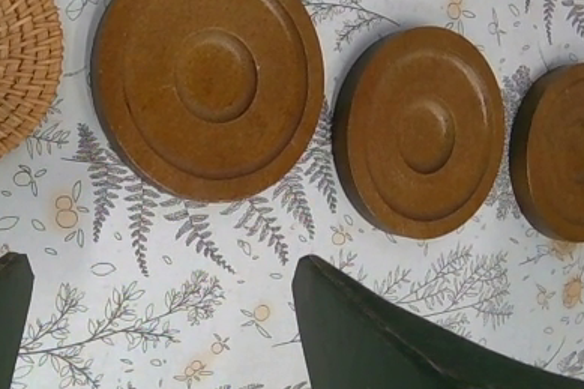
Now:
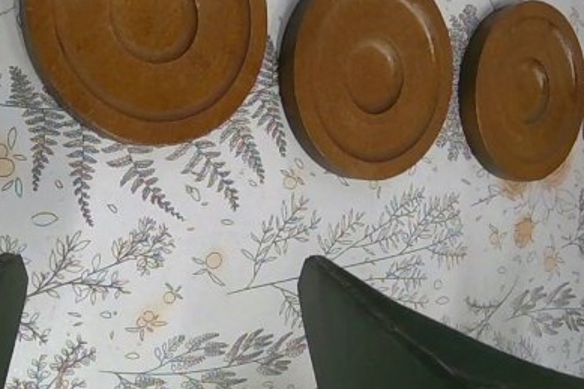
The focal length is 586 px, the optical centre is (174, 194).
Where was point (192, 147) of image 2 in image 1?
[246, 203]
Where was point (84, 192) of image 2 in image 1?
[141, 244]
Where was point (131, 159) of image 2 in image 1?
[187, 213]
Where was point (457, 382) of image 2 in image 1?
on the gripper
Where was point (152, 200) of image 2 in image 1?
[205, 253]
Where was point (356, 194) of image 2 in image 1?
[403, 251]
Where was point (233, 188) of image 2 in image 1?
[283, 243]
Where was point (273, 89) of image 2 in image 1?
[326, 147]
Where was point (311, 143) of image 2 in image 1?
[361, 201]
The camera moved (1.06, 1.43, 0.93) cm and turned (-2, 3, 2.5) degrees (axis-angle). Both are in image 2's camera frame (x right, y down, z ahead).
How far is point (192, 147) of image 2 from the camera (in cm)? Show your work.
Match in image 1: (246, 203)
Lens distortion: small
Without the rotation = (246, 203) rotated by (2, -3, -2.5) degrees = (215, 180)
Disparity in y = 180 - 147 = 33 px
Pixels from centre = 180 - 194 = -14 px
Depth = (focal length * move down - pixels from centre * move ahead) / disparity = (586 * 1.43 - (-14) * 0.93) / 33 = (837.98 - (-13.02)) / 33 = 851 / 33 = 25.8 cm
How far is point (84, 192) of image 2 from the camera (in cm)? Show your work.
Match in image 1: (141, 244)
Lens distortion: small
Without the rotation = (141, 244) rotated by (2, -3, -2.5) degrees = (112, 226)
Disparity in y = 226 - 192 = 34 px
Pixels from centre = 226 - 194 = 32 px
Depth = (focal length * move down - pixels from centre * move ahead) / disparity = (586 * 1.43 - 32 * 0.93) / 34 = (837.98 - 29.76) / 34 = 808.22 / 34 = 23.8 cm
